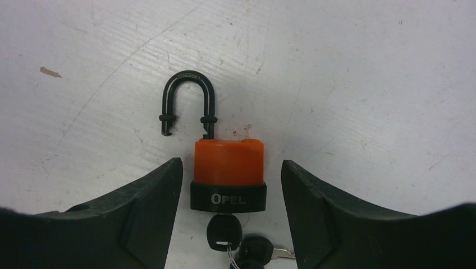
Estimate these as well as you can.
How far does the camera sit from the orange Opel padlock at [229, 174] (meters)?
0.141 m.
